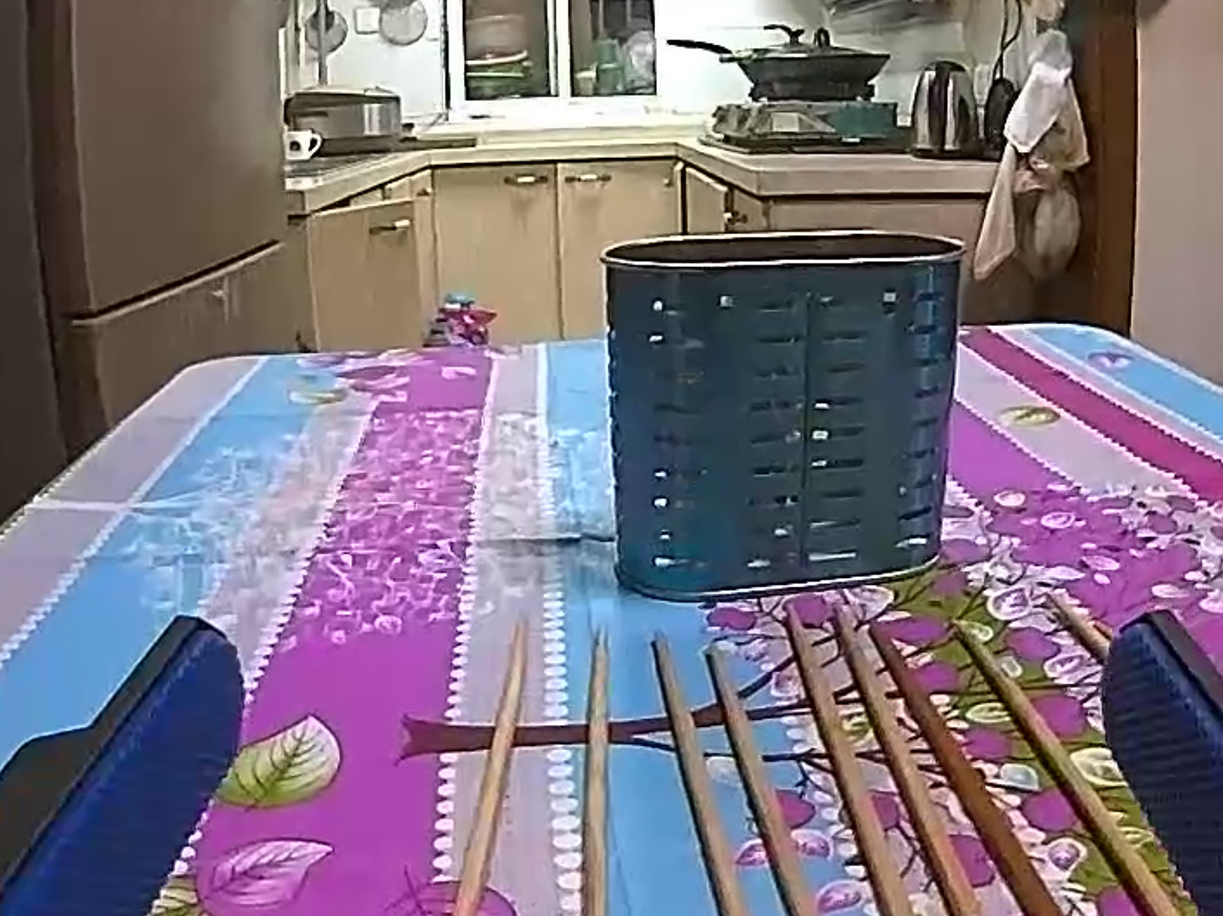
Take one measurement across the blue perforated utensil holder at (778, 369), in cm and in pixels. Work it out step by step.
Physical size ≈ 14.1 cm
Edge pixels: (613, 420), (950, 407)
Size in the image = √((950 − 613)² + (420 − 407)²) = 337 px
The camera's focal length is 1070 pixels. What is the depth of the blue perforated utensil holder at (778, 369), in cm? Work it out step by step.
Distance = focal length × physical size / size in the image = 1070 × 14.1 / 337 = 44.8 cm
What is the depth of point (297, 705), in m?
0.35
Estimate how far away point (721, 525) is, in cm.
43.2
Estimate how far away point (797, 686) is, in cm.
36.8
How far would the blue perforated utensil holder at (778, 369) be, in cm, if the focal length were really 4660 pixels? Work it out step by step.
Distance = focal length × physical size / size in the image = 4660 × 14.1 / 337 = 195.0 cm
